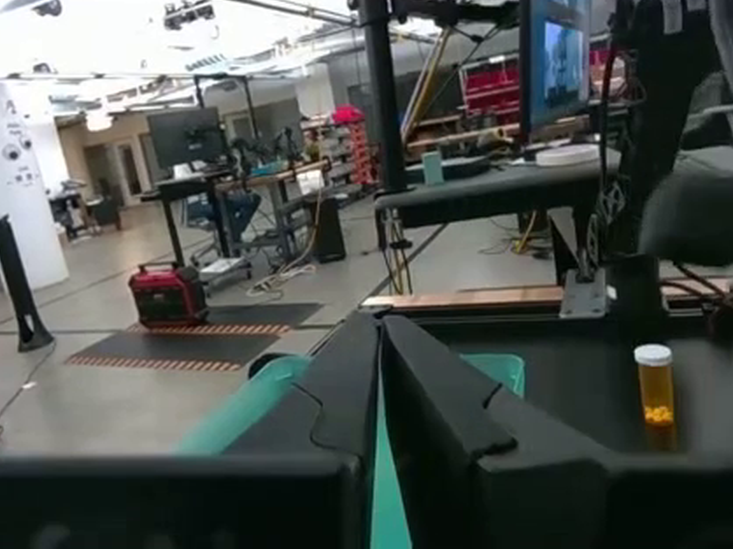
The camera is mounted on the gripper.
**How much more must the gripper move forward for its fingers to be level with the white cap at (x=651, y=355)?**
0.305 m

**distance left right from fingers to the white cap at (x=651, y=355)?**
right 0.253 m

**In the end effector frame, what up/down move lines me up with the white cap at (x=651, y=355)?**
down 0.191 m

